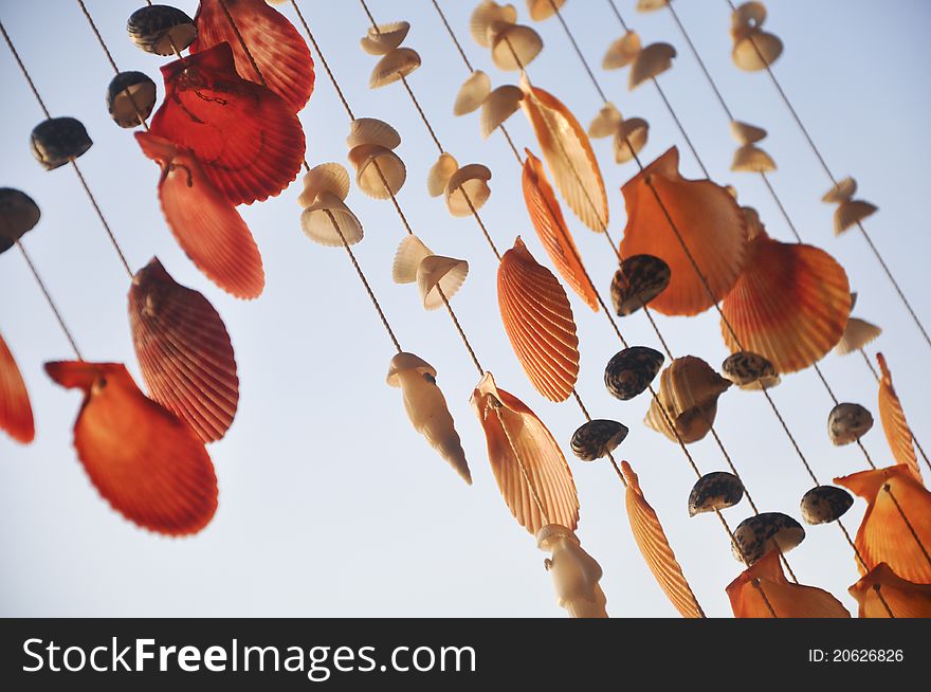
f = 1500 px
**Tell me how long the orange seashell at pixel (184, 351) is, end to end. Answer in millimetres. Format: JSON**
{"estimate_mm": 43}

